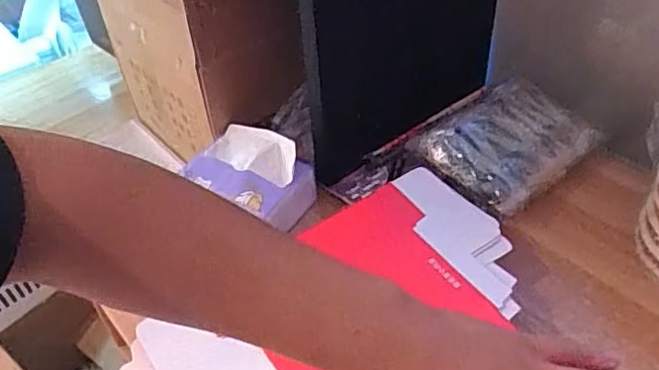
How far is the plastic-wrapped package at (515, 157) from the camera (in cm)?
69.4
